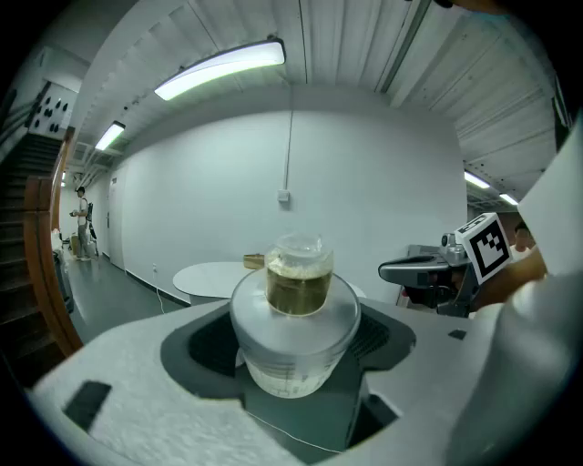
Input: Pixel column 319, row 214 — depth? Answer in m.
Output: Approximately 1.080 meters.
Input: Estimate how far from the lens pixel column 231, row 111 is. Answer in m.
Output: It's about 1.149 meters away.
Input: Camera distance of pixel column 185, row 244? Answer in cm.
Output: Depth: 128.1 centimeters.
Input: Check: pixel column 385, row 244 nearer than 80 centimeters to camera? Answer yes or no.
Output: no
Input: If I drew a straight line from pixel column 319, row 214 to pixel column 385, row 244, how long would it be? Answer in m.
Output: 0.619 meters or so.
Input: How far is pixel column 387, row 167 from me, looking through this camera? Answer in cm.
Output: Approximately 98.0 centimeters.
